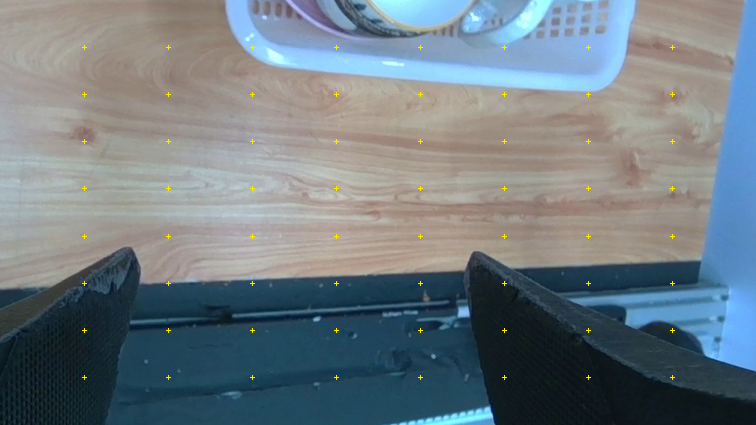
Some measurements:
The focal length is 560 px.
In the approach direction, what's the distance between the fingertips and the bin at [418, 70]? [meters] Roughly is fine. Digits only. 0.24
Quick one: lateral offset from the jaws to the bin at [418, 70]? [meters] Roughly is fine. right 0.08
